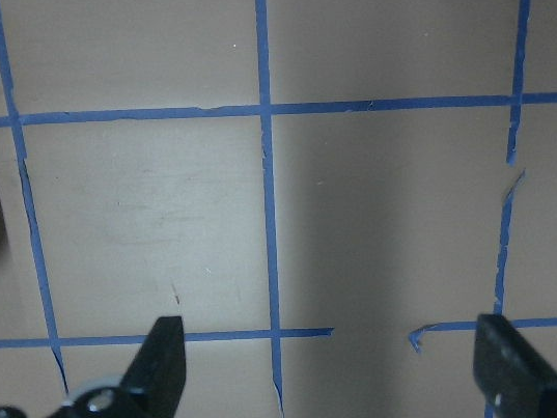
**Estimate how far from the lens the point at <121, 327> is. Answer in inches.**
20.2 in

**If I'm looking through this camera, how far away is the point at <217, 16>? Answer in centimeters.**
44.0 cm

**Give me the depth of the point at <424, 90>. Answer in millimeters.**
452 mm

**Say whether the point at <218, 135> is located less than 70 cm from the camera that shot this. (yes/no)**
Yes

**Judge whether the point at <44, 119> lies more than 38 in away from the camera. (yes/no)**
No

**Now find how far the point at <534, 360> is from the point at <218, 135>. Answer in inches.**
15.3 in

